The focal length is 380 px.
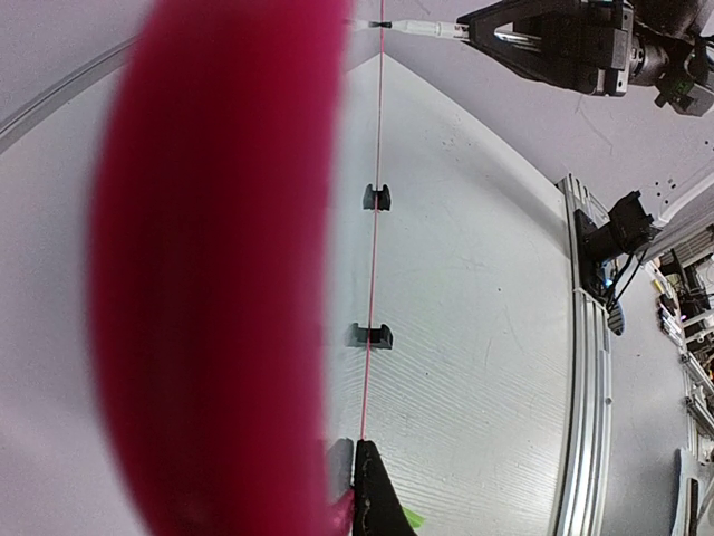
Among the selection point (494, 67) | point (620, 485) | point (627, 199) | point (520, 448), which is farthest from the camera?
point (494, 67)

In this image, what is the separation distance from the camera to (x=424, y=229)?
0.439 metres

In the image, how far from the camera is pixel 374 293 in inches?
14.33

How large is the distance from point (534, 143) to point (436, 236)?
41.3 centimetres

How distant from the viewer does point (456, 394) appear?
0.350m

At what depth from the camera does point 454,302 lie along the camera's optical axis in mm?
406

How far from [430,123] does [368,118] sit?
126mm

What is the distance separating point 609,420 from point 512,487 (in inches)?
8.97

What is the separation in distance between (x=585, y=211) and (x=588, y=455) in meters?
0.487

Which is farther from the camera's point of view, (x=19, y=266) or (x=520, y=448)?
(x=520, y=448)

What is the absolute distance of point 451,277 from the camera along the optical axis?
421mm

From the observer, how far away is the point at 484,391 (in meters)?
0.367

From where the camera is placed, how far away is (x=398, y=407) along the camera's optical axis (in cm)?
31.8

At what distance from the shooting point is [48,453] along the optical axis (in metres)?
0.181

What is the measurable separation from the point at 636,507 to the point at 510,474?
0.321m

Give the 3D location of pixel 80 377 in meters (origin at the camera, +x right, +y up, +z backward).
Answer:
(-0.191, -0.084, -0.217)

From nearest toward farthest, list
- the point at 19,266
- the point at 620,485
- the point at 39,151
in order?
the point at 19,266 → the point at 39,151 → the point at 620,485

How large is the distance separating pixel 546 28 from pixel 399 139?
12.42 inches

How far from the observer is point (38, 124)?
279 mm

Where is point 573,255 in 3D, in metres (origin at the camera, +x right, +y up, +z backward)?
(0.398, 0.010, -0.587)

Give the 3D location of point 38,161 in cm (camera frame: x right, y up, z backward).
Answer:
(-29.0, 9.3, -26.6)

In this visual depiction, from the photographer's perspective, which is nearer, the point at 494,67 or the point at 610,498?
the point at 610,498

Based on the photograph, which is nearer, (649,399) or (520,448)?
(520,448)
